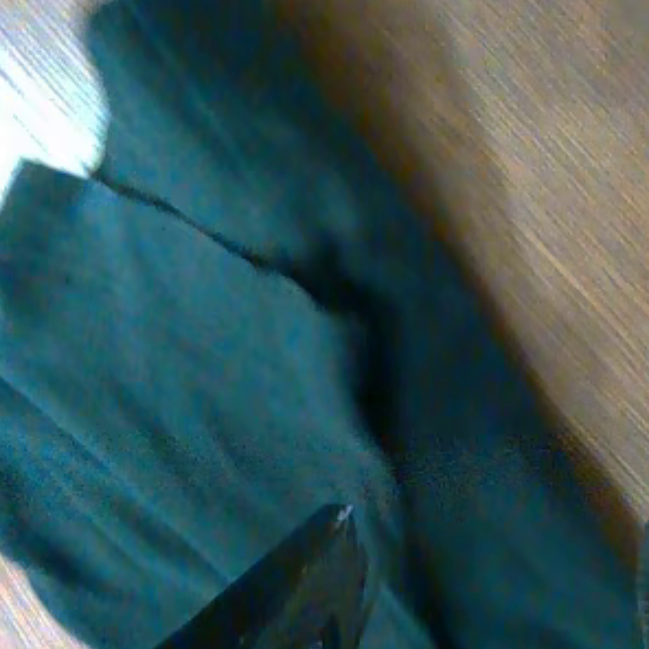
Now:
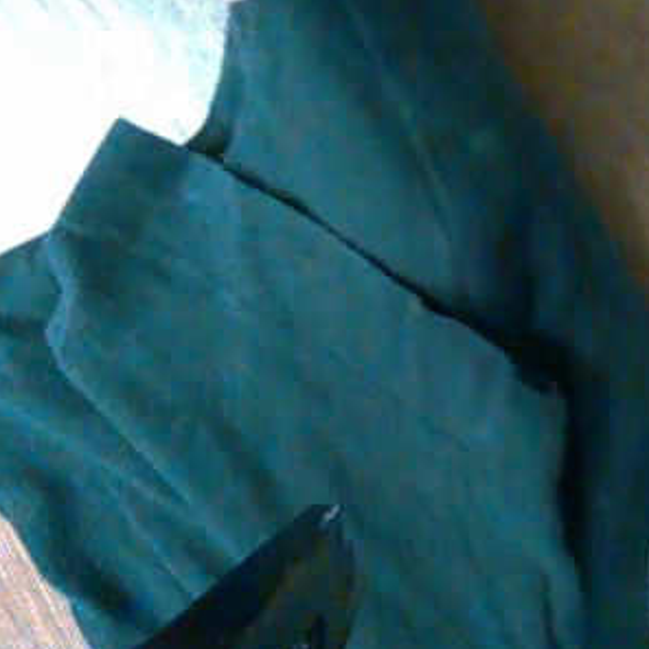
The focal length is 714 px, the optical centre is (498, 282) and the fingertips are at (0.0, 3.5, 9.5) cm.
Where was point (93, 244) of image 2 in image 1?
[14, 265]
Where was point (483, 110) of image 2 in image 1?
[284, 109]
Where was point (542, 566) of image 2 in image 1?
[360, 459]
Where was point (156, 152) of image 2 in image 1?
[60, 184]
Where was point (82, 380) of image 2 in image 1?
[14, 377]
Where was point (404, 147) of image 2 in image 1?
[218, 144]
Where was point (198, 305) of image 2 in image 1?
[97, 300]
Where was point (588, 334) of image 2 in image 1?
[387, 276]
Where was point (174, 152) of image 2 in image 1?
[74, 182]
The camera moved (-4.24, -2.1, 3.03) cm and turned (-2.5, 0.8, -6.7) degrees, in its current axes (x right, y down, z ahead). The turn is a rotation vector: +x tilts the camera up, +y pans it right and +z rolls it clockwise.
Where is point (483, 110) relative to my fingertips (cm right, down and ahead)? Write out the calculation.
In image 1: (284, 109)
Lens distortion: small
With the camera's turn undone = (284, 109) rotated by (2.5, -0.8, 6.7) degrees = (294, 50)
Disparity in x = 294 - 483 = -189 px
Pixels from centre = 294 - 498 = -204 px
Depth = (focal length · move right - pixels from centre · move ahead) / disparity = (714 · (-4.24) - (-204) · 3.03) / (-189) = (-3027.36 - (-618.12)) / (-189) = -2409.24 / (-189) = 12.7 cm
Right of the camera = (x - centre x) · depth / focal length = (483 - 498) · 12.7 / 714 = -0.3 cm
Down from the camera = (y - centre y) · depth / focal length = (110 - 282) · 12.7 / 714 = -3.1 cm
From the fingertips = (right, down, depth) - fingertips = (-0.3, -3.1, 12.7) - (0.0, 3.5, 9.5) = (-0.3, -6.6, 3.2) cm
If I closed now, would that point be between the fingertips? no
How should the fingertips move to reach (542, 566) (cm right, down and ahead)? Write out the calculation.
In image 1: (360, 459)
Lens distortion: small
With the camera's turn undone = (360, 459) rotated by (2.5, -0.8, 6.7) degrees = (333, 409)
Disparity in x = 333 - 542 = -209 px
Pixels from centre = 333 - 498 = -165 px
Depth = (focal length · move right - pixels from centre · move ahead) / disparity = (714 · (-4.24) - (-165) · 3.03) / (-209) = (-3027.36 - (-499.95)) / (-209) = -2527.41 / (-209) = 12.1 cm
Right of the camera = (x - centre x) · depth / focal length = (542 - 498) · 12.1 / 714 = 0.7 cm
Down from the camera = (y - centre y) · depth / focal length = (566 - 282) · 12.1 / 714 = 4.8 cm
From the fingertips = (right, down, depth) - fingertips = (0.7, 4.8, 12.1) - (0.0, 3.5, 9.5) = (0.7, 1.3, 2.6) cm
If I closed now, would that point be between the fingertips? no
